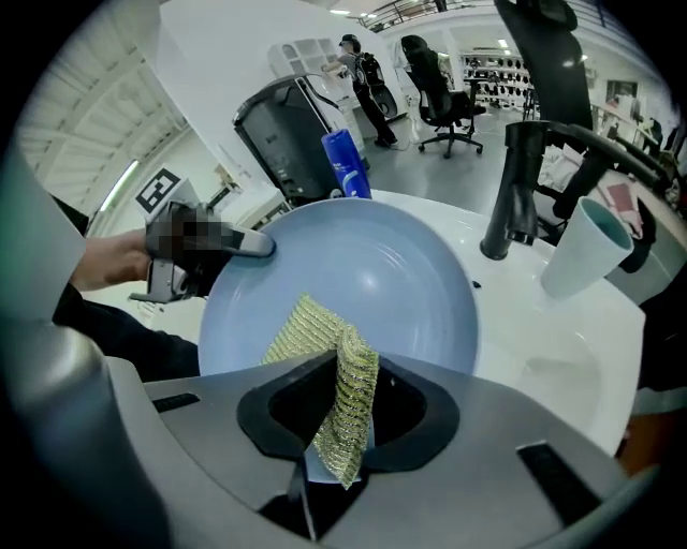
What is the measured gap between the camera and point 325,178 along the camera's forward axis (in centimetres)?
115.8

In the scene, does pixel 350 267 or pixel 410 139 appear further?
pixel 410 139

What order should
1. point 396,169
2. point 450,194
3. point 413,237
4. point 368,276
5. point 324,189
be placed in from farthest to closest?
1. point 396,169
2. point 324,189
3. point 450,194
4. point 368,276
5. point 413,237

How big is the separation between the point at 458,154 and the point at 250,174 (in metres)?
1.931

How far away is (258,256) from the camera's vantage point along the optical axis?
6.61 inches

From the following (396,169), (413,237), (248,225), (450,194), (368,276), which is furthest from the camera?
(396,169)

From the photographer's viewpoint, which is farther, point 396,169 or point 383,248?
point 396,169

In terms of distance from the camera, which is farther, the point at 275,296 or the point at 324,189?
the point at 324,189

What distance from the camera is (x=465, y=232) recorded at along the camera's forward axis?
238mm

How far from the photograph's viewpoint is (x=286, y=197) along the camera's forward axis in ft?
4.627

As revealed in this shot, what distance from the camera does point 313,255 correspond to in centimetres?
17.8

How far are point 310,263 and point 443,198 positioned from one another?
1.198 m

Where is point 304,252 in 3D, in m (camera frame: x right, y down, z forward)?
(-0.054, -0.024, 0.179)

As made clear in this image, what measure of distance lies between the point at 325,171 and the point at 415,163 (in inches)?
34.78

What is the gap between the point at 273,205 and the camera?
2.158ft

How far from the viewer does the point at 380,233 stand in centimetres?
15.8

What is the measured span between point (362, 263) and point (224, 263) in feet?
0.531

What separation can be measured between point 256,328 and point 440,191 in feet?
4.442

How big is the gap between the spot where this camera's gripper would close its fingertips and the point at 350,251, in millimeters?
100

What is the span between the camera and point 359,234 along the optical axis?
0.167m

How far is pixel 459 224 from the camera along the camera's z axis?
0.813 ft

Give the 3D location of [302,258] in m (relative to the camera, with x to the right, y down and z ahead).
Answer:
(-0.056, -0.016, 0.179)

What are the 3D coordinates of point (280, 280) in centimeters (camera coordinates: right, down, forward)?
(-8.1, 0.8, 17.6)

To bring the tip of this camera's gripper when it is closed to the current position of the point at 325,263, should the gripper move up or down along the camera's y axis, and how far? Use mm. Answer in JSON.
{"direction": "up", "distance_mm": 64}

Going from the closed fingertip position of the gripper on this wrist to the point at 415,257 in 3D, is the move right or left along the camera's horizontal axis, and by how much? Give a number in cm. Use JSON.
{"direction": "right", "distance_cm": 6.6}

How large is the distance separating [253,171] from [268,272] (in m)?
1.494

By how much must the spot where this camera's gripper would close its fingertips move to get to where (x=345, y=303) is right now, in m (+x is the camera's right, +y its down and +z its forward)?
(0.000, -0.021, 0.063)
